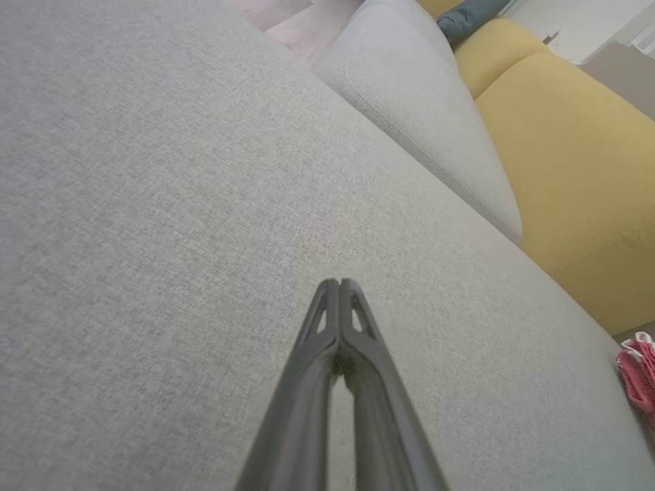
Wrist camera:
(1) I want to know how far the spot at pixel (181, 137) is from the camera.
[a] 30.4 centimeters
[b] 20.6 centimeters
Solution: b
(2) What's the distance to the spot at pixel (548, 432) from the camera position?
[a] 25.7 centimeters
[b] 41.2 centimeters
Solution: a
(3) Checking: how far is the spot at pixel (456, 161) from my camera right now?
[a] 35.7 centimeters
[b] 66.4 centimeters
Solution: b
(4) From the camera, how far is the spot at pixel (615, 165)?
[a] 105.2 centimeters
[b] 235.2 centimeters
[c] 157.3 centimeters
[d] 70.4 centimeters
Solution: d
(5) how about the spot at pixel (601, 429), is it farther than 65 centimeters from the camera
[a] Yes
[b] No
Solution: b
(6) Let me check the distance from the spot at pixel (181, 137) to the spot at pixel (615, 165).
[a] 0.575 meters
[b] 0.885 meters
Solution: b
